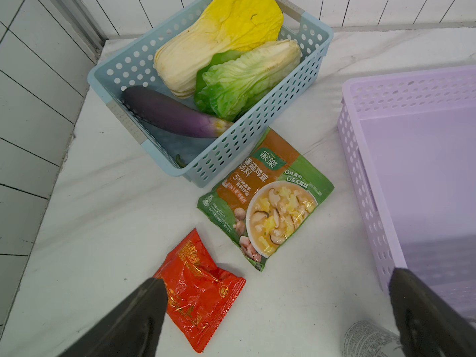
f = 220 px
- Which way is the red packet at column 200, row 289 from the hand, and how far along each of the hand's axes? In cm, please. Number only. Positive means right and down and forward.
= [-7.5, 15.8, 10.6]
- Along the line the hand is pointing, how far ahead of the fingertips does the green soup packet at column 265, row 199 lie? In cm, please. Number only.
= 18.7
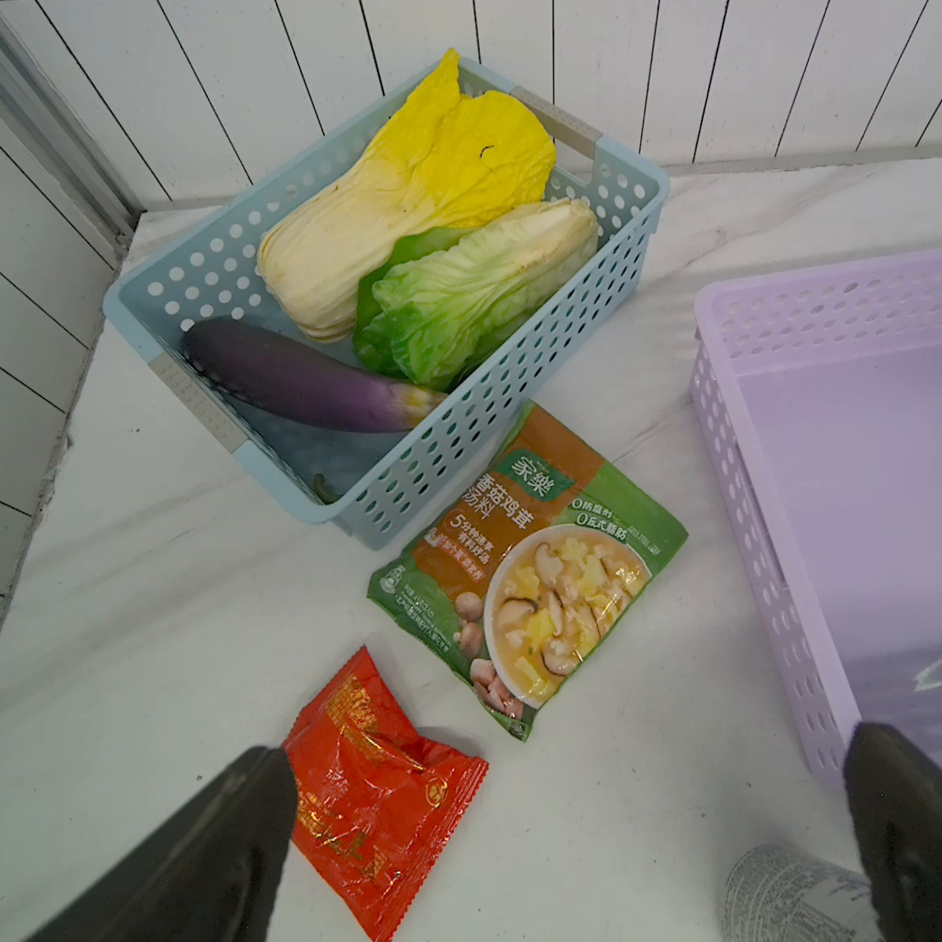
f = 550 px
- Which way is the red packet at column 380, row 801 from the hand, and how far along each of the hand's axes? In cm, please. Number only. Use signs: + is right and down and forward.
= [-7.6, 17.3, 10.4]
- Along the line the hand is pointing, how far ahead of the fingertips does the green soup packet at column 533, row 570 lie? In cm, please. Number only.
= 19.3
